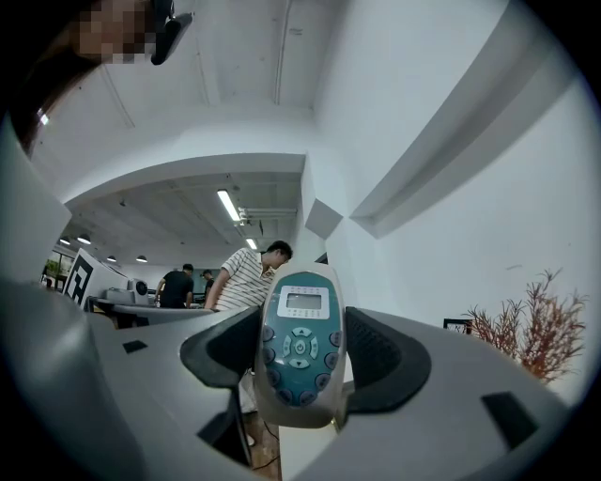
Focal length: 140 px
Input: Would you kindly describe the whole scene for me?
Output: A white and teal remote control with a small screen is between the dark jaws of a gripper, seen through a wide, rounded lens. Behind it is a room with white walls and ceiling lights, where a person in a striped shirt is looking down and others are further back. A reddish, branching plant stands on the right.
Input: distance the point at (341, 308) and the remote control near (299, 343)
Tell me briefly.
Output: About 0.036 meters apart.
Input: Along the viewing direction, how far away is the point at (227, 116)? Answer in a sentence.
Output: The depth is 1.208 meters.
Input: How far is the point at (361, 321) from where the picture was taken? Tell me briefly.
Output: Around 0.069 meters.
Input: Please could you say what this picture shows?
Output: The picture shows a gripper with a white and teal remote control between its jaws, in a white-walled room with people in the background.
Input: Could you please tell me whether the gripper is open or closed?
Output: The gripper is partly closed, with its dark jaws on either side of a handheld device.
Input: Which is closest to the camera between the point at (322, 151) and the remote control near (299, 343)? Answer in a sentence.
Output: The remote control near (299, 343) is nearer.
